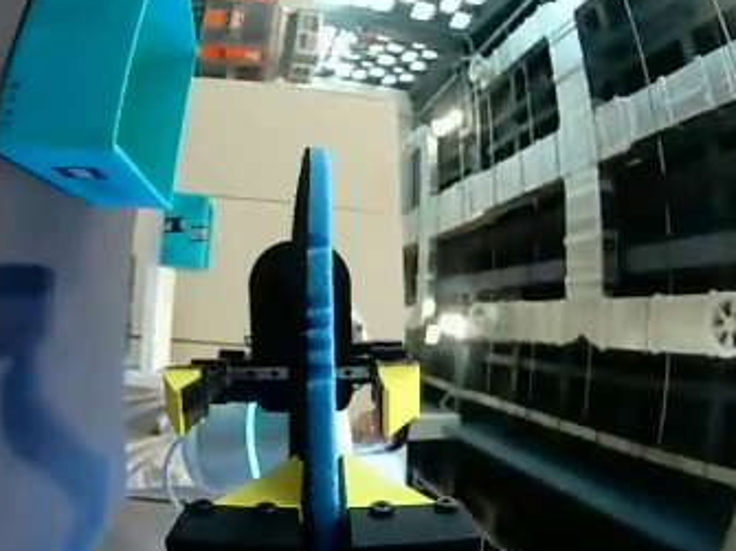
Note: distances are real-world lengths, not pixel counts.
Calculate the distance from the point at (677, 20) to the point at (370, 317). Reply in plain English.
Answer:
The distance separating the point at (677, 20) and the point at (370, 317) is roughly 4.51m.
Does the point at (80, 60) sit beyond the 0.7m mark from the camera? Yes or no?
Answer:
no
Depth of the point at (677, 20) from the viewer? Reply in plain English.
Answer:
Seen from the camera, the point at (677, 20) lies at a depth of 3.53m.
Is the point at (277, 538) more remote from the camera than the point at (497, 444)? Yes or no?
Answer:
no
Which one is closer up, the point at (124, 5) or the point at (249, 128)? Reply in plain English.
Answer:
The nearer to the camera, of the point at (124, 5) and the point at (249, 128), is the point at (124, 5).
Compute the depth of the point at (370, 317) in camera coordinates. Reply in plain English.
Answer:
From the viewpoint of this photo, the point at (370, 317) is 2.47m away.
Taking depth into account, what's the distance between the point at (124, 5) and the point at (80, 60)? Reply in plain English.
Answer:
Between the point at (124, 5) and the point at (80, 60), the distance is 0.07m.
